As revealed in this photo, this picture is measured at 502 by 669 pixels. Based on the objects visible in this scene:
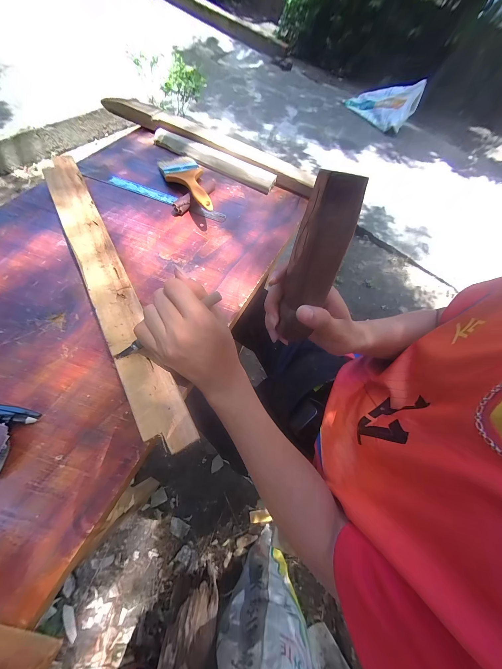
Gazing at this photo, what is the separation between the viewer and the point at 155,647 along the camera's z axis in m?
0.78

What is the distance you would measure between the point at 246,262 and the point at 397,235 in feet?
7.48

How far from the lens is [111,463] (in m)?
0.24

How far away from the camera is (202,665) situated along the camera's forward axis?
1.880 feet

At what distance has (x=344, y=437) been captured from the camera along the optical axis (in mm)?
357

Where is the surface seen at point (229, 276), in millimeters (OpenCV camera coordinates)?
(-33, -90, 360)

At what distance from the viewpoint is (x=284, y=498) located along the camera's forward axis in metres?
0.26

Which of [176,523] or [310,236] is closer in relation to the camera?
[310,236]

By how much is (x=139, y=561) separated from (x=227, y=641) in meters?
0.45

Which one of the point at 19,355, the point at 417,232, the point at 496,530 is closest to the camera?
the point at 496,530

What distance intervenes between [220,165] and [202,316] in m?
0.39

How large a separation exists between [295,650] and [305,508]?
649 mm

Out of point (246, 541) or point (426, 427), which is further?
point (246, 541)

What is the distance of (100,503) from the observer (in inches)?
8.88

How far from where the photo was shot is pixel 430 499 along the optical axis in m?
0.20

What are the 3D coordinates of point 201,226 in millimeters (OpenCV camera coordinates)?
(-85, -183, 395)

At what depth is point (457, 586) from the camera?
154 mm

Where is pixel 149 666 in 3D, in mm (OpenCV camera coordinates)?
(-327, 1075, 756)

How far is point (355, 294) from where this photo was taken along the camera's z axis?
5.298 feet

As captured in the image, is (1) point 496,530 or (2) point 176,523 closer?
(1) point 496,530

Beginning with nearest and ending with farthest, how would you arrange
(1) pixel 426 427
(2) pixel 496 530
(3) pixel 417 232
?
(2) pixel 496 530 < (1) pixel 426 427 < (3) pixel 417 232

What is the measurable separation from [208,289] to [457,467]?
0.33m

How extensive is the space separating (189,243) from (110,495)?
34.1cm
